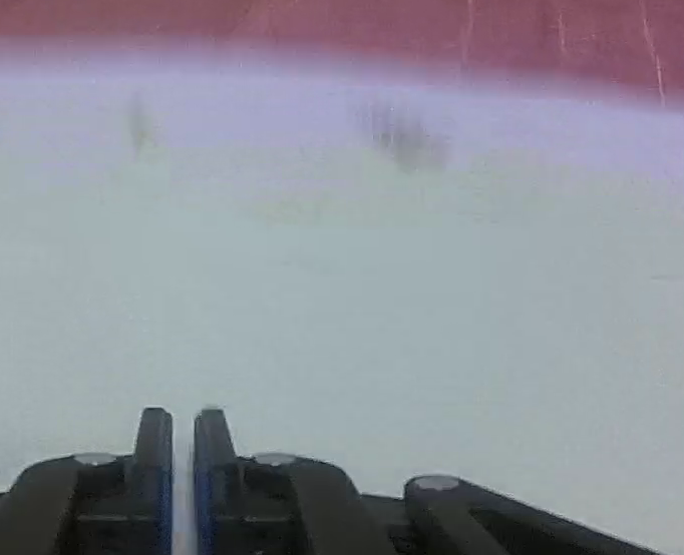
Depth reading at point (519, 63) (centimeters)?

95.9 centimeters.

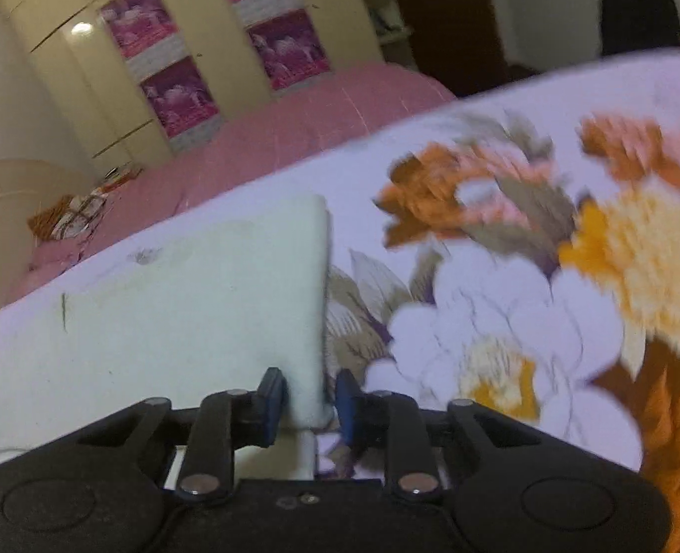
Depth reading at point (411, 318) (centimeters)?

16.7 centimeters.

